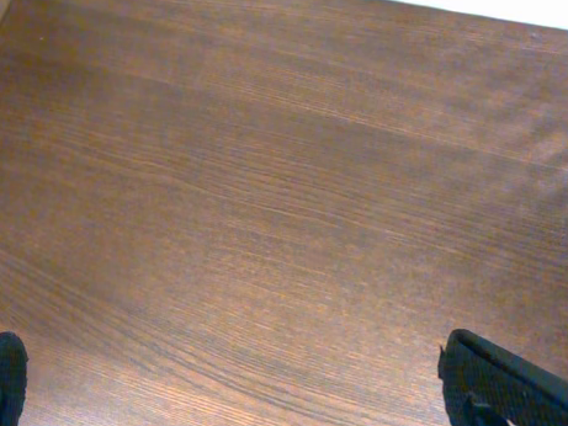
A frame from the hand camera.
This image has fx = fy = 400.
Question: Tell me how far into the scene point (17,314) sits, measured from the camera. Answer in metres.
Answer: It's about 0.36 m away.

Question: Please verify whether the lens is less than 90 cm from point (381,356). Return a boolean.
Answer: True

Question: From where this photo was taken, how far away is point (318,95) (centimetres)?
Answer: It's roughly 41 cm from the lens.

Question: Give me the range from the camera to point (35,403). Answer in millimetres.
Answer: Depth: 77 mm.

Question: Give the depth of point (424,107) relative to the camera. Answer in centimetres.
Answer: 41 cm.

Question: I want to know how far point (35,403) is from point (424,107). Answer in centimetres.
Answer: 40 cm

